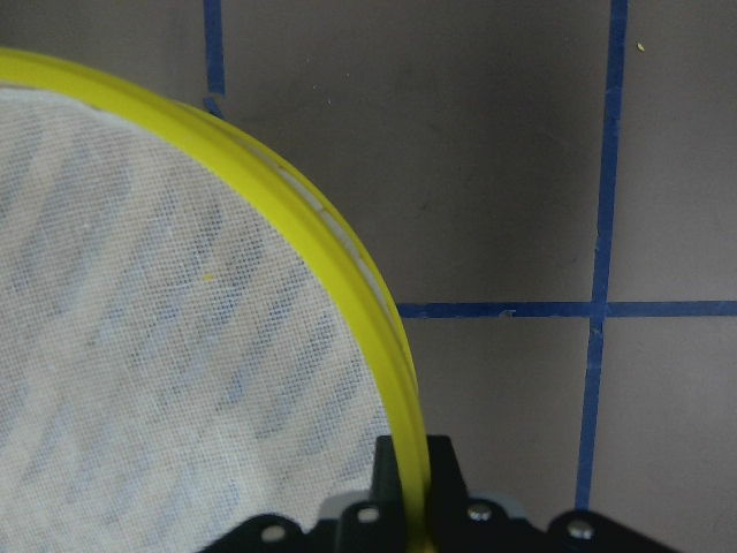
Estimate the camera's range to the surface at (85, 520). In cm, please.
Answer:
18.8
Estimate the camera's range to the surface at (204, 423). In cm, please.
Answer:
17.8
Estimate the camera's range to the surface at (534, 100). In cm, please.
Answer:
31.9
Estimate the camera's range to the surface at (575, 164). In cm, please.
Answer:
32.6
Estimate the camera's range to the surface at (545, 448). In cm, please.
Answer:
36.1
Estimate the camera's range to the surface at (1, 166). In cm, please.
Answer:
15.8
